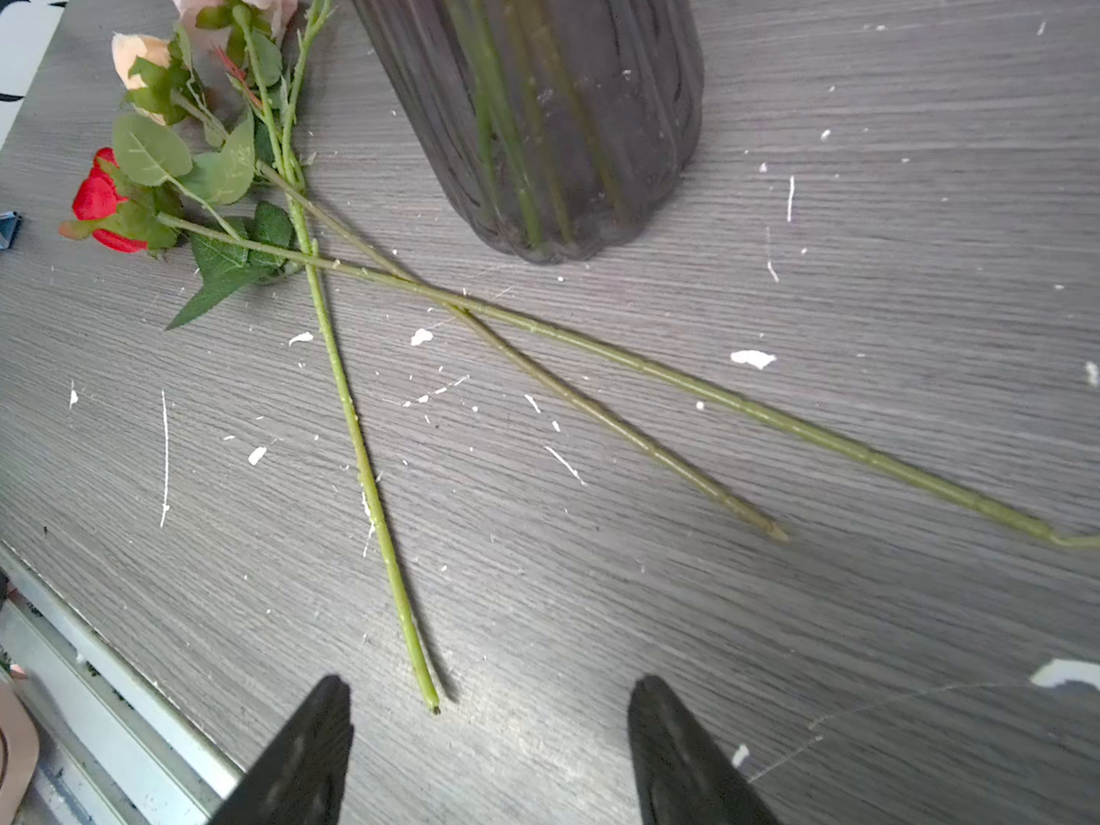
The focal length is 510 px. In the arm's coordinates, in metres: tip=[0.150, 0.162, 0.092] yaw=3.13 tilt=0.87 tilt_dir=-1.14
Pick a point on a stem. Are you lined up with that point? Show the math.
Stem: at (942, 487)
Where the gripper would land if lowered vertically: (610, 643)
Offset right in the image: about 0.096 m
Offset up in the image: about 0.042 m
Image right, in the arm's axes = (cos(yaw), sin(yaw)) = (cos(3.13), sin(3.13)) = (-1.000, 0.012)
Image up, in the arm's axes = (-sin(yaw), cos(yaw)) = (-0.012, -1.000)
Move = offset right * image right + offset up * image up = 0.096 * (-1.000, 0.012) + 0.042 * (-0.012, -1.000) = (-0.097, -0.041) m
Goal = tip + move = (0.150, 0.162) + (-0.097, -0.041) = (0.053, 0.121) m
Distance to move = sqrt((-0.097)^2 + (-0.041)^2) = 0.105 m
Lined up (within 0.02 m)? 0.105 >= 0.02, so no
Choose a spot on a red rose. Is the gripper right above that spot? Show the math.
Red rose: at (97, 199)
Where the gripper would land if lowered vertically: (610, 643)
Offset right in the image: about -0.282 m
Offset up in the image: about 0.223 m
Image right, in the arm's axes = (cos(yaw), sin(yaw)) = (cos(3.13), sin(3.13)) = (-1.000, 0.012)
Image up, in the arm's axes = (-sin(yaw), cos(yaw)) = (-0.012, -1.000)
Move = offset right * image right + offset up * image up = -0.282 * (-1.000, 0.012) + 0.223 * (-0.012, -1.000) = (0.279, -0.226) m
Goal = tip + move = (0.150, 0.162) + (0.279, -0.226) = (0.429, -0.064) m
Distance to move = sqrt(0.279^2 + (-0.226)^2) = 0.359 m
Lined up (within 0.02 m)? 0.359 >= 0.02, so no
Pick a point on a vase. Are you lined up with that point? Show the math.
Vase: at (537, 48)
Where the gripper would land if lowered vertically: (610, 643)
Offset right in the image: about 0.010 m, after correcting for the viewing angle (in raw pixels, the point is left of the landing spot)
Offset up in the image: about 0.151 m
Image right, in the arm's axes = (cos(yaw), sin(yaw)) = (cos(3.13), sin(3.13)) = (-1.000, 0.012)
Image up, in the arm's axes = (-sin(yaw), cos(yaw)) = (-0.012, -1.000)
Move = offset right * image right + offset up * image up = 0.010 * (-1.000, 0.012) + 0.151 * (-0.012, -1.000) = (-0.012, -0.151) m
Goal = tip + move = (0.150, 0.162) + (-0.012, -0.151) = (0.138, 0.011) m
Distance to move = sqrt((-0.012)^2 + (-0.151)^2) = 0.151 m
Lined up (within 0.02 m)? 0.151 >= 0.02, so no
